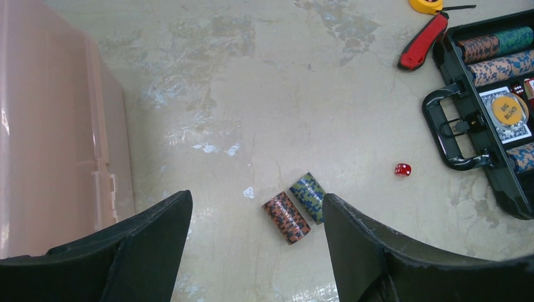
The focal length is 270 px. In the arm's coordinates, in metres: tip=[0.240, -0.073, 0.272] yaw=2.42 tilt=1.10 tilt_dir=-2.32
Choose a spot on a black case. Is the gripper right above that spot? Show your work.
Black case: pixel (512, 185)
Where the gripper would land: (252, 213)
Error right in the picture ≈ 0.385 m
Error up in the picture ≈ 0.042 m
Picture right, in the arm's axes = (cos(yaw), sin(yaw)) = (cos(2.42), sin(2.42)) = (-0.751, 0.661)
Picture up, in the arm's axes = (-sin(yaw), cos(yaw)) = (-0.661, -0.751)
Move = error right × picture right + error up × picture up = 0.385 × (-0.751, 0.661) + 0.042 × (-0.661, -0.751) = (-0.317, 0.223) m
New position = tip + move = (0.240, -0.073) + (-0.317, 0.223) = (-0.077, 0.150) m
Length of the move = √((-0.317)² + 0.223²) = 0.388 m
Lined up (within 0.02 m)? 0.388 ≥ 0.02, so no
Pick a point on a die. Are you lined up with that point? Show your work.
Die: pixel (403, 169)
Where the gripper would land: (252, 213)
Error right in the picture ≈ 0.233 m
Error up in the picture ≈ 0.069 m
Picture right, in the arm's axes = (cos(yaw), sin(yaw)) = (cos(2.42), sin(2.42)) = (-0.751, 0.661)
Picture up, in the arm's axes = (-sin(yaw), cos(yaw)) = (-0.661, -0.751)
Move = error right × picture right + error up × picture up = 0.233 × (-0.751, 0.661) + 0.069 × (-0.661, -0.751) = (-0.221, 0.102) m
New position = tip + move = (0.240, -0.073) + (-0.221, 0.102) = (0.019, 0.029) m
Length of the move = √((-0.221)² + 0.102²) = 0.243 m
Lined up (within 0.02 m)? 0.243 ≥ 0.02, so no
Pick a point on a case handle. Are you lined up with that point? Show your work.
Case handle: pixel (460, 163)
Where the gripper would land: (252, 213)
Error right in the picture ≈ 0.325 m
Error up in the picture ≈ 0.078 m
Picture right, in the arm's axes = (cos(yaw), sin(yaw)) = (cos(2.42), sin(2.42)) = (-0.751, 0.661)
Picture up, in the arm's axes = (-sin(yaw), cos(yaw)) = (-0.661, -0.751)
Move = error right × picture right + error up × picture up = 0.325 × (-0.751, 0.661) + 0.078 × (-0.661, -0.751) = (-0.296, 0.156) m
New position = tip + move = (0.240, -0.073) + (-0.296, 0.156) = (-0.056, 0.083) m
Length of the move = √((-0.296)² + 0.156²) = 0.335 m
Lined up (within 0.02 m)? 0.335 ≥ 0.02, so no
